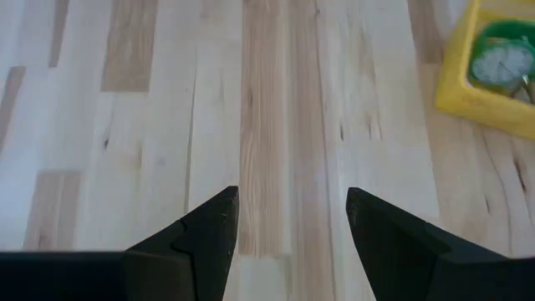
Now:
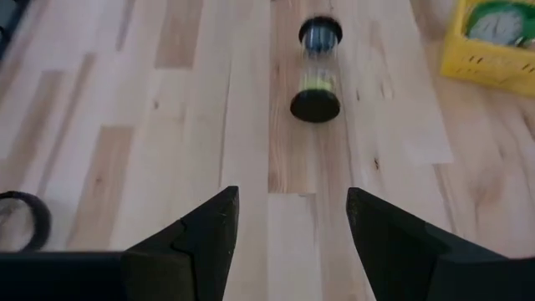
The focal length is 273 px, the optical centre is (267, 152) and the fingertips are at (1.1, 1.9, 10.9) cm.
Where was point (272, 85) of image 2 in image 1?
[244, 122]
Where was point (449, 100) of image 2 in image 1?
[440, 140]
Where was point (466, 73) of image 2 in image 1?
[462, 111]
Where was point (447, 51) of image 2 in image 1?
[444, 87]
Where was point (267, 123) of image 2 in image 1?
[237, 171]
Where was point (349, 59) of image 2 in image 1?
[334, 86]
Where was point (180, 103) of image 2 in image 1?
[135, 139]
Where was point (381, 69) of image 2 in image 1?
[370, 100]
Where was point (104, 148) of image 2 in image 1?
[46, 201]
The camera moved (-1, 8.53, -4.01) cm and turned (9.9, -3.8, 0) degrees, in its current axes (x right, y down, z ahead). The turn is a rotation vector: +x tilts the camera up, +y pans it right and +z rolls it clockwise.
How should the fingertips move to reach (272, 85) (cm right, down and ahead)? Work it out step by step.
Match in image 1: (244, 122)
Lens distortion: small
With the camera's turn undone = (244, 122) rotated by (-9.9, 3.8, 0) degrees = (262, 169)
Disparity in y = 169 - 85 = 84 px
Pixels from centre = 169 - 152 = 17 px
Depth = (focal length * move down - pixels from centre * move ahead) / disparity = (273 * 8.53 - 17 * (-4.01)) / 84 = (2328.69 - (-68.17)) / 84 = 2396.86 / 84 = 28.5 cm
Right of the camera = (x - centre x) * depth / focal length = (272 - 267) * 28.5 / 273 = 0.5 cm
Down from the camera = (y - centre y) * depth / focal length = (85 - 152) * 28.5 / 273 = -7.0 cm
Offset = (right, down, depth) - fingertips = (0.5, -7.0, 28.5) - (1.1, 1.9, 10.9) = (-0.6, -8.9, 17.6) cm
Would the fingertips close on that exact spot? no
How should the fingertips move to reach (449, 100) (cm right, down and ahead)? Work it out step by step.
Match in image 1: (440, 140)
Lens distortion: small
With the camera's turn undone = (440, 140) rotated by (-9.9, 3.8, 0) degrees = (468, 188)
Disparity in y = 188 - 100 = 88 px
Pixels from centre = 188 - 152 = 36 px
Depth = (focal length * move down - pixels from centre * move ahead) / disparity = (273 * 8.53 - 36 * (-4.01)) / 88 = (2328.69 - (-144.36)) / 88 = 2473.05 / 88 = 28.1 cm
Right of the camera ≈ 18.9 cm
Down from the camera ≈ -5.4 cm
Offset = (right, down, depth) - fingertips = (18.9, -5.4, 28.1) - (1.1, 1.9, 10.9) = (17.8, -7.3, 17.2) cm
Would the fingertips close on that exact spot? no
